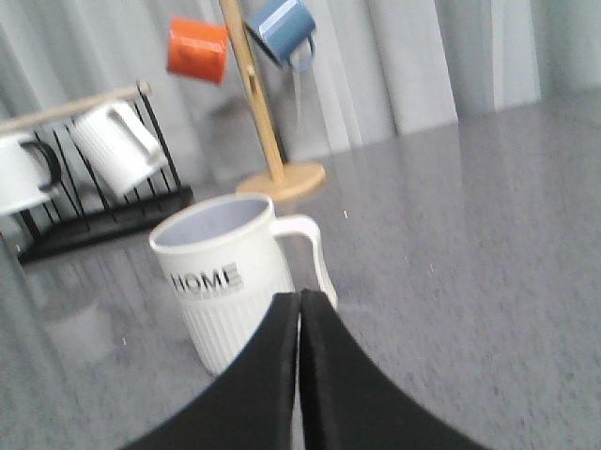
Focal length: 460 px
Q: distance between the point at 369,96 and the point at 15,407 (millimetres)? 626
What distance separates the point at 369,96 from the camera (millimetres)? 757
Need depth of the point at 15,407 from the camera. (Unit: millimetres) 332
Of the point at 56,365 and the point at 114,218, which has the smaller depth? point at 56,365
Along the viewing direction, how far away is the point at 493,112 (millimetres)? 736
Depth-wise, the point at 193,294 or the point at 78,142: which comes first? point at 193,294
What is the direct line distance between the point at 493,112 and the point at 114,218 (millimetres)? 603
